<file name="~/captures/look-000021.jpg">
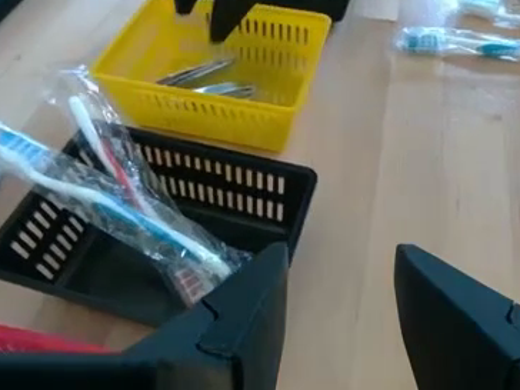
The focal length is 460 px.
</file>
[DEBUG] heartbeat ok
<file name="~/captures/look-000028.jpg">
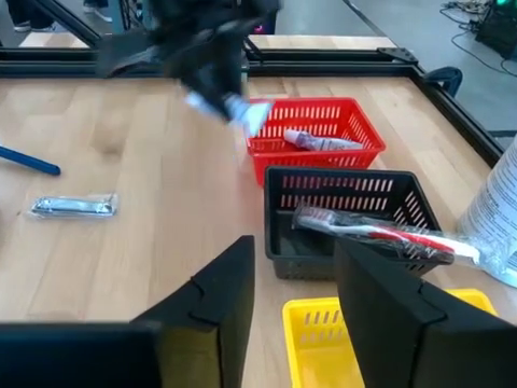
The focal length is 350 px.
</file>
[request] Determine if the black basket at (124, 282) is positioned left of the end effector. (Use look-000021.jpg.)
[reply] Yes
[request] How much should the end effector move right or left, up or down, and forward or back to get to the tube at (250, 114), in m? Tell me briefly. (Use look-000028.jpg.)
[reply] Travel 0.025 m to the left, 0.009 m up and 0.234 m forward.
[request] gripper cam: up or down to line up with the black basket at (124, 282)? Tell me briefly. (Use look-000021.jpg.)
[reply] Looks like down.
